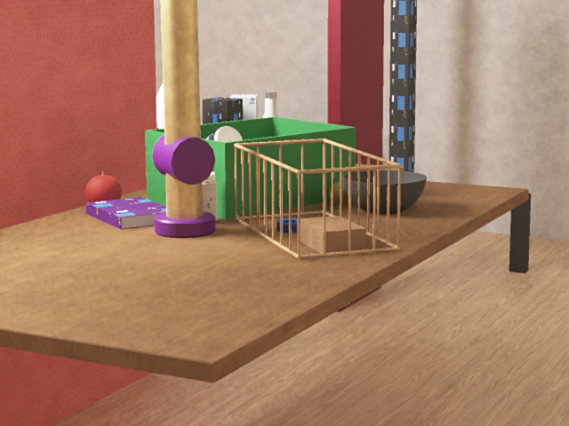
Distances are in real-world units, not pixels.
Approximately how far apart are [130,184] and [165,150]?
0.967 metres

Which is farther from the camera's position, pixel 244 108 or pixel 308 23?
pixel 308 23

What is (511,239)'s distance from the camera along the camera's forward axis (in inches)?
187.98

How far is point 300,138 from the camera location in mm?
2785

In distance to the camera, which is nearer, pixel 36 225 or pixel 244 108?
pixel 36 225

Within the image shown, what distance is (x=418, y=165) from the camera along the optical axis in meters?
5.678

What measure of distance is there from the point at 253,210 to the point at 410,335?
139.3cm

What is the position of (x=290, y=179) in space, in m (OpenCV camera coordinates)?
(0.011, -0.063, 2.305)

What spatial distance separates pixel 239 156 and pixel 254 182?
0.076 meters

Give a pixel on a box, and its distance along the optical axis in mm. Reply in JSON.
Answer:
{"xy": [332, 234], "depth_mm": 2329}

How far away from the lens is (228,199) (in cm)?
266.8

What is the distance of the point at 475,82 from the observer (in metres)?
5.455

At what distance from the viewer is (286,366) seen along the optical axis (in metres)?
3.664

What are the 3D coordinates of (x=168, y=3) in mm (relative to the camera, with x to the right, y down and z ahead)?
(-231, -419, 2418)

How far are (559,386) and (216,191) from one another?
137.3cm

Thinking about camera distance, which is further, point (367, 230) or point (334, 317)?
point (334, 317)

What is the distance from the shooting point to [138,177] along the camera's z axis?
136.02 inches

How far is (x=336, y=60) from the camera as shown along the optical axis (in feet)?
13.363
